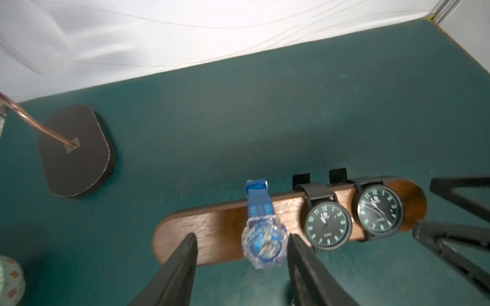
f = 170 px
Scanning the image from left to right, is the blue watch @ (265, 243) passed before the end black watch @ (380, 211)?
yes

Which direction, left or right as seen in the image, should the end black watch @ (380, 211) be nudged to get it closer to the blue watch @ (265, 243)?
left

